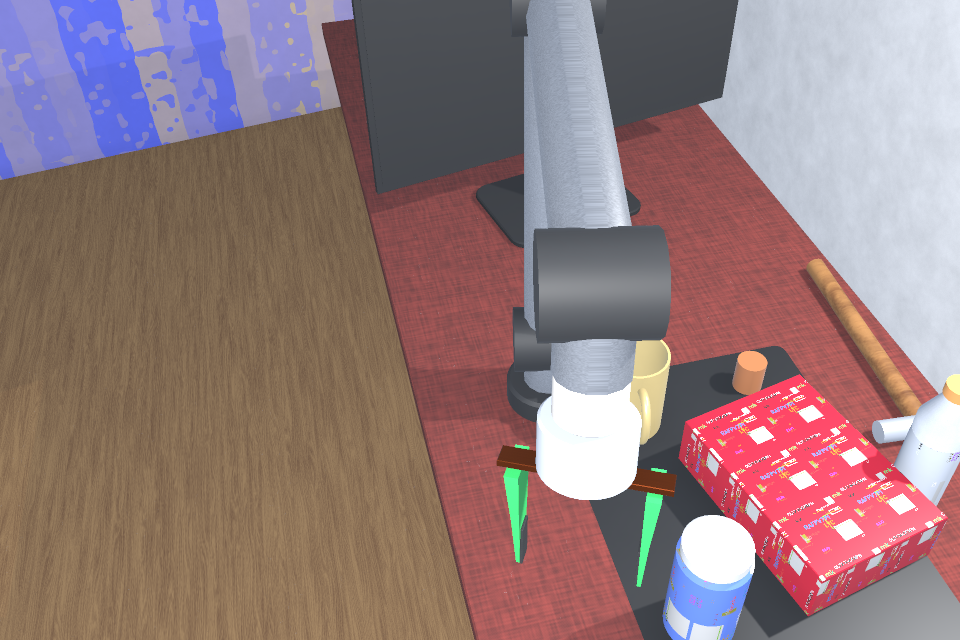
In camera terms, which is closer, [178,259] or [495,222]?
[495,222]

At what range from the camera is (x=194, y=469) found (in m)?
2.04

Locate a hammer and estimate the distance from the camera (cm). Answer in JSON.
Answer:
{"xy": [871, 355], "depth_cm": 114.1}

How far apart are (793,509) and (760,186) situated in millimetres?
676

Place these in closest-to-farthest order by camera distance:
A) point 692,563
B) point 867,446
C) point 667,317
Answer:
point 667,317
point 692,563
point 867,446

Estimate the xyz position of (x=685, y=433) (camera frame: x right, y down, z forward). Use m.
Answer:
(0.229, 0.127, 1.021)

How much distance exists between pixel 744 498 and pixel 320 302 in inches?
65.42

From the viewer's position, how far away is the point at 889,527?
904 mm

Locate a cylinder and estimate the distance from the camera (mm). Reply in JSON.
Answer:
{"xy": [749, 372], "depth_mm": 1100}

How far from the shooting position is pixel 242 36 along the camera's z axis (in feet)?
9.55

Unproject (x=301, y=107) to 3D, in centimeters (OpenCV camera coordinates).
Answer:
(-61.3, -73.0, 314.3)

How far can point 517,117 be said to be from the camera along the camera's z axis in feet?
4.24

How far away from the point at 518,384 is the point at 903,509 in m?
0.43

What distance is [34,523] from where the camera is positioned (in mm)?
1942

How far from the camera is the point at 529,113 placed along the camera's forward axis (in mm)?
881

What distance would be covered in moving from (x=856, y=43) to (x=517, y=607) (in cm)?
114.7

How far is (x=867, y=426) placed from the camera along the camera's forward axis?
3.556 ft

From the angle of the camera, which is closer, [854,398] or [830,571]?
[830,571]

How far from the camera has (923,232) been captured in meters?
1.46
